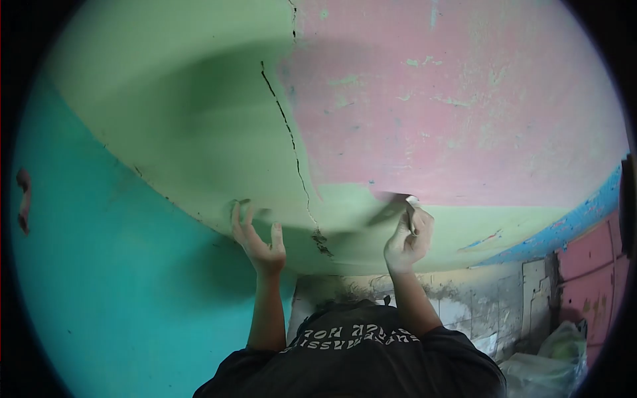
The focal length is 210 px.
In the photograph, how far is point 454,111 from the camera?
179mm

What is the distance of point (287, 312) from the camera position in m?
1.36

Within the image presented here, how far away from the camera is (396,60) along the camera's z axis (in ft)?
0.46

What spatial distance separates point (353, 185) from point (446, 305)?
57.73 inches

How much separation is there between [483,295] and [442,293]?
0.41 metres

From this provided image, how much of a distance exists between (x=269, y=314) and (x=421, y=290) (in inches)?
13.12

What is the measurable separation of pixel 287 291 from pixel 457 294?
128.2 cm

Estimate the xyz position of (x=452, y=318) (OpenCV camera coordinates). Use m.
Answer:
(0.972, 0.848, 1.139)

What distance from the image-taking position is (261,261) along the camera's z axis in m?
0.40

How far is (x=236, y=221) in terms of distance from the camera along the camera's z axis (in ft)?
1.26

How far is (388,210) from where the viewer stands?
1.360 feet

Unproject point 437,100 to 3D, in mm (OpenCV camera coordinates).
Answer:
(121, -113, 171)

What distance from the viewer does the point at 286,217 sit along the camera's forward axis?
1.574 ft

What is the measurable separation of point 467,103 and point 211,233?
70.4cm

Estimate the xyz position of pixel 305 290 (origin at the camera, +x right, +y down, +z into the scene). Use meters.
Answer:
(-0.133, 0.643, 1.466)

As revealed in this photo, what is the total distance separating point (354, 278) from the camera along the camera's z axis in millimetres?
1451

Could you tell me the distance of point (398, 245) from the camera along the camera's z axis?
1.096 feet

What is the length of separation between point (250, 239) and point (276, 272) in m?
0.10
